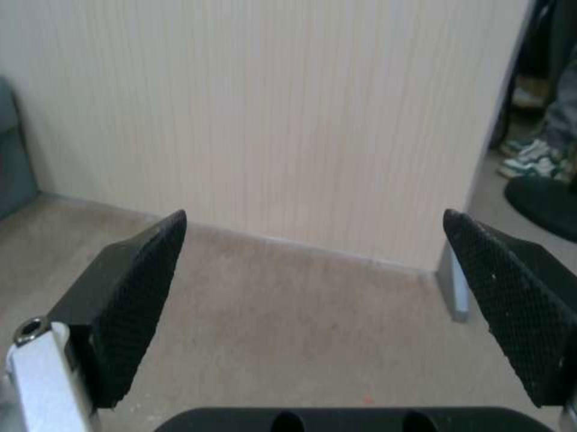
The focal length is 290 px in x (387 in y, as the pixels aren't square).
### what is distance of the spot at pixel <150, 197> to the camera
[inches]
Around 32.9 in.

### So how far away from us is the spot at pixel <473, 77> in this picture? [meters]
Around 0.586 m.

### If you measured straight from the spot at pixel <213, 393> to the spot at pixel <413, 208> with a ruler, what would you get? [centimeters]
Around 55.1 cm.

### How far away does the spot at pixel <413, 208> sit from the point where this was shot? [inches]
Around 28.5 in.

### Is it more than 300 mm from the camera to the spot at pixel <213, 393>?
Yes.

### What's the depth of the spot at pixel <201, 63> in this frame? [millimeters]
Around 662 mm.

